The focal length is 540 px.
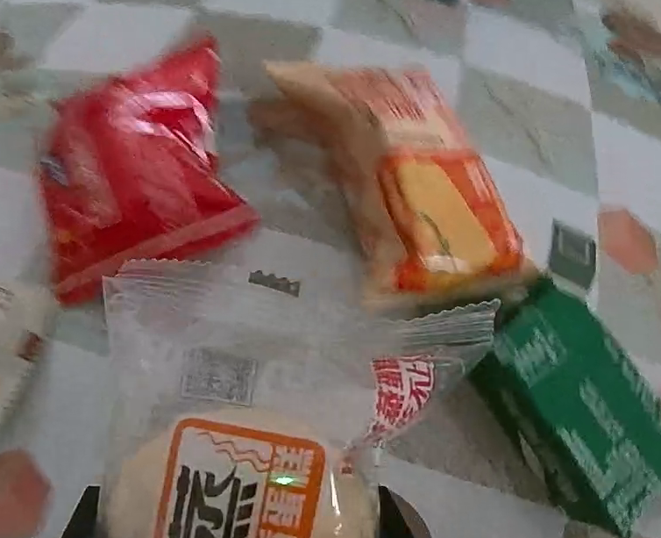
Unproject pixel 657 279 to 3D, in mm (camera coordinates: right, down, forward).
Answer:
(134, -2, 191)

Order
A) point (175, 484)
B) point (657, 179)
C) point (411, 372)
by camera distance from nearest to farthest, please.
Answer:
1. point (175, 484)
2. point (411, 372)
3. point (657, 179)

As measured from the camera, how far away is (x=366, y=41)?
244 millimetres

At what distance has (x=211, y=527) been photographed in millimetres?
77

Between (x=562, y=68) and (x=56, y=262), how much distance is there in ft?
0.832

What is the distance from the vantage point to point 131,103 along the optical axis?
156 millimetres

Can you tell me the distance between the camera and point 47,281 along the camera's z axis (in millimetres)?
169

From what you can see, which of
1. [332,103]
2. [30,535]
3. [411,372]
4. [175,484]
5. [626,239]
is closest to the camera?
[175,484]

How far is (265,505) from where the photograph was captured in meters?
0.081

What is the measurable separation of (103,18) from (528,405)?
0.266m

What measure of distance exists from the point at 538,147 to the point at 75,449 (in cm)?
21.3

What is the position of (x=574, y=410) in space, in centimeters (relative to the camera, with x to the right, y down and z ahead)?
(6.9, 3.6, 13.6)

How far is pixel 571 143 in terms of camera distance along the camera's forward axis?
223mm

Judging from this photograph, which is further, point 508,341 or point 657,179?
point 657,179

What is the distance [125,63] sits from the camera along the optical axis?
0.228 m

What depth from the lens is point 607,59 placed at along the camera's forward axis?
0.868 feet

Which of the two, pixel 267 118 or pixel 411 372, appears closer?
pixel 411 372

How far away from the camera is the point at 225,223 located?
0.151 m

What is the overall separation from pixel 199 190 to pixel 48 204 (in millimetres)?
53

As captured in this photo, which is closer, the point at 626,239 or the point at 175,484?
the point at 175,484

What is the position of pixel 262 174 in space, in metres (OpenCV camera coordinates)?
(-0.024, -0.035, 0.197)

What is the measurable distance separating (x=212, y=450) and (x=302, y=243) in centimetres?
10.8

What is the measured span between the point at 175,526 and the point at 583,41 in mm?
315
